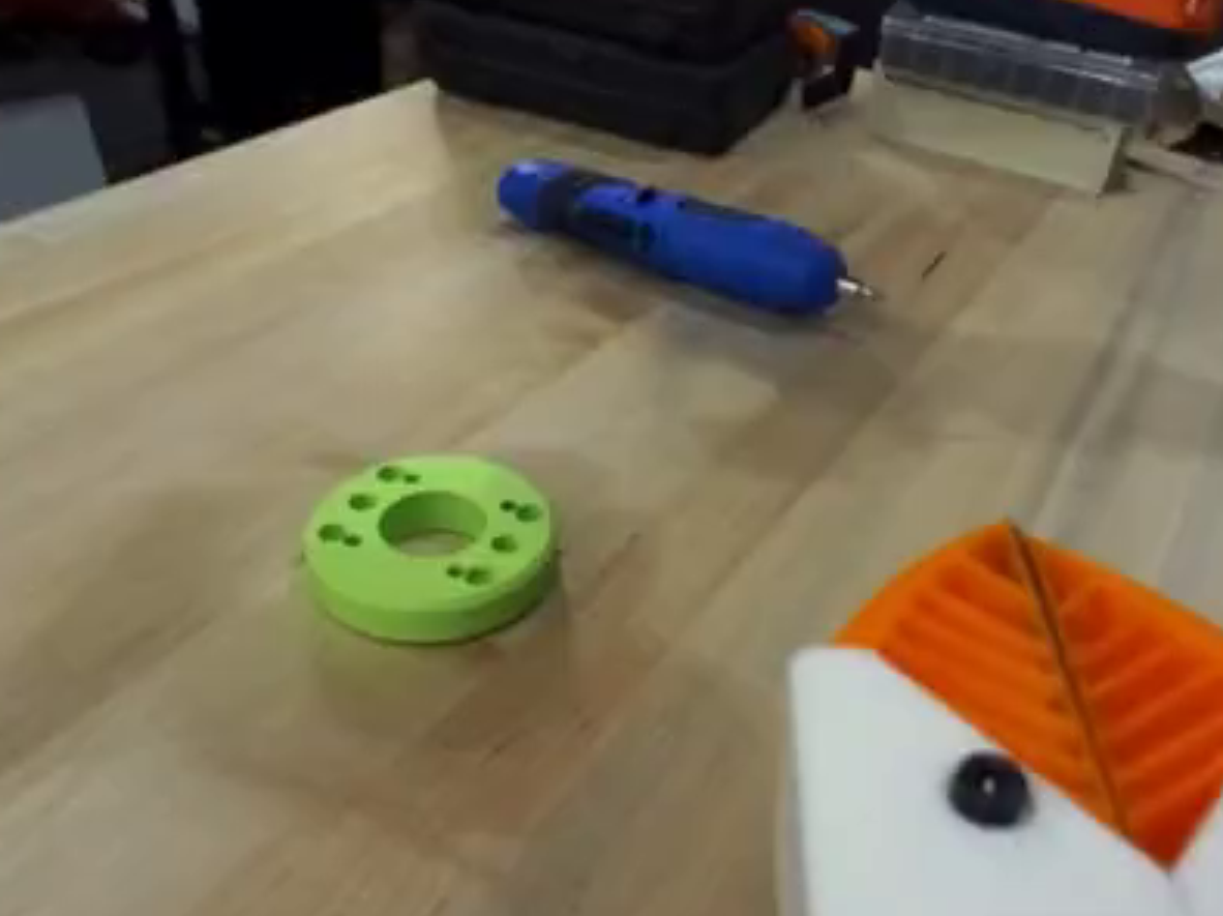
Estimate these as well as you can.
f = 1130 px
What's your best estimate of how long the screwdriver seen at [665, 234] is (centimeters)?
In the real world, the longest dimension of the screwdriver seen at [665, 234] is about 21.5 centimeters.
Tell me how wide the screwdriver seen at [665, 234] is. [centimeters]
To fit around the screwdriver seen at [665, 234], the fingers should spread 4.6 centimeters.
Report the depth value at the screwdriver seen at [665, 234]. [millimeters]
Seen from the camera, the screwdriver seen at [665, 234] lies at a depth of 606 millimeters.
